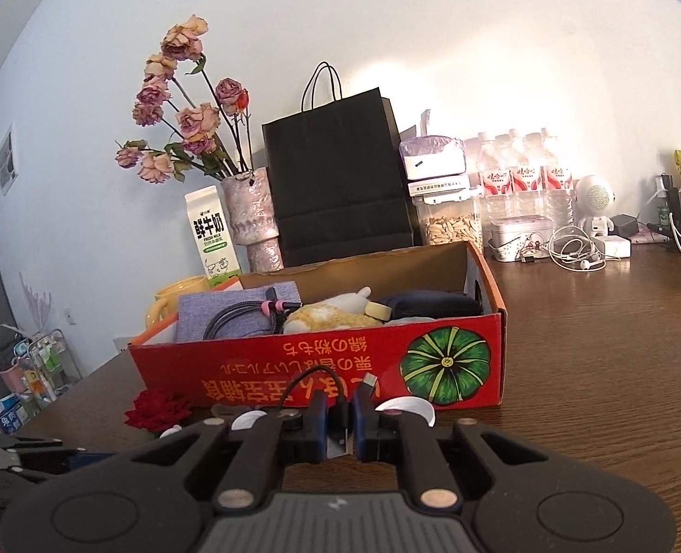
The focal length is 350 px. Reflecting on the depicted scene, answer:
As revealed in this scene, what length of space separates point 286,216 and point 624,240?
2.023ft

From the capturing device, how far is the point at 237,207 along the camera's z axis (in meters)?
0.67

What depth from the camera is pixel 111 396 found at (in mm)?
347

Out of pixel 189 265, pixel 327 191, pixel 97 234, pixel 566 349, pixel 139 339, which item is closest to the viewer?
pixel 566 349

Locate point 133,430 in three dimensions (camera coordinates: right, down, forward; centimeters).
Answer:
(-20.2, 14.3, 26.7)

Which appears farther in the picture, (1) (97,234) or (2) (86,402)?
(1) (97,234)

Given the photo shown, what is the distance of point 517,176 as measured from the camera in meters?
0.56

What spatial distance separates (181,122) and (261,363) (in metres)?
0.53

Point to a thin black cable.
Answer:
(338, 417)

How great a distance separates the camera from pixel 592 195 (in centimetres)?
49.7

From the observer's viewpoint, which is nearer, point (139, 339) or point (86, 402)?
point (139, 339)

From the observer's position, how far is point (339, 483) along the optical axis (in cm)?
17.5

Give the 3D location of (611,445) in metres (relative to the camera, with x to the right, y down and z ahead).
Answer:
(0.162, 0.094, 0.139)

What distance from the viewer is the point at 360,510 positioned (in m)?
0.05

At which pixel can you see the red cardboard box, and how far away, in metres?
(276, 354), 0.236 metres

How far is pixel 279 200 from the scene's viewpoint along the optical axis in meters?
0.66

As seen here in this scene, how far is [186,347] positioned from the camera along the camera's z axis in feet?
0.84

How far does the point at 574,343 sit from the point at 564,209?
403 mm

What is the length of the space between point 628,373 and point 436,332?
0.556 feet
